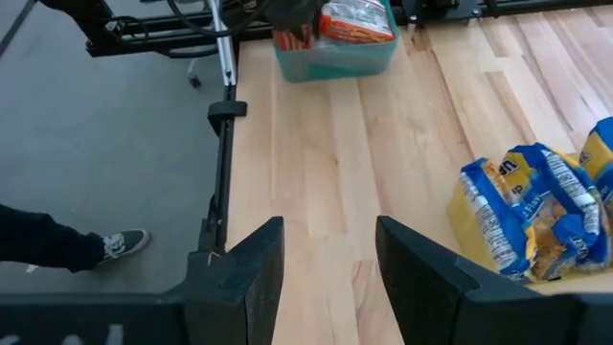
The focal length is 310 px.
For this frame, decide whether the end effector is aligned with the orange Maruchan noodle packet at (x=354, y=22) to within 0.05 m. No.
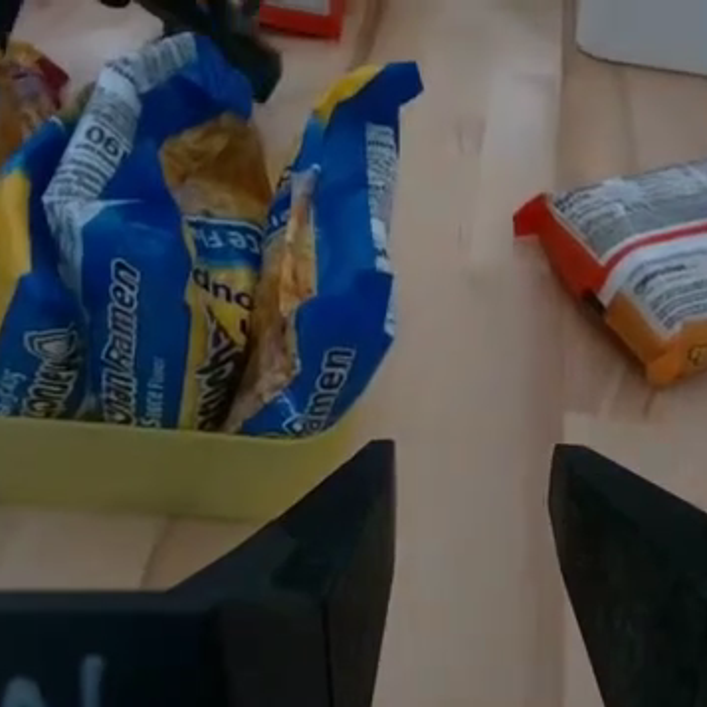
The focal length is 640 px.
For this frame, decide whether the end effector is aligned with the blue-and-yellow Maruchan noodle packet at (x=323, y=329) to within 0.01 m. No.
